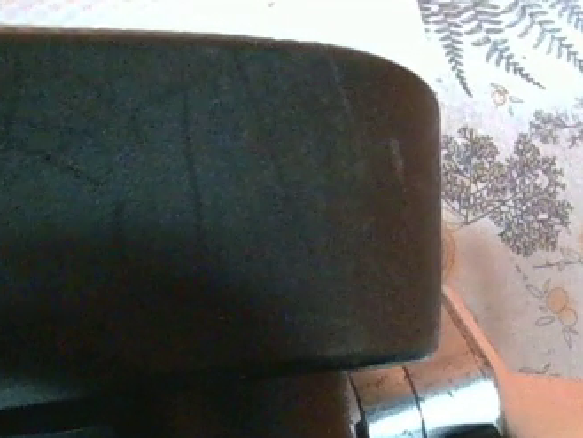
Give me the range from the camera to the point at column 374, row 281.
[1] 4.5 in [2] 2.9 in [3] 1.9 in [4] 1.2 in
[2]
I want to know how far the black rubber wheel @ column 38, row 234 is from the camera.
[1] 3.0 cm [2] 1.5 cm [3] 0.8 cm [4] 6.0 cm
[4]
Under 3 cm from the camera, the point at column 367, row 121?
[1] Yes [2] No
[2]
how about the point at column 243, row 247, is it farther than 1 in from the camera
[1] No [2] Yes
[2]
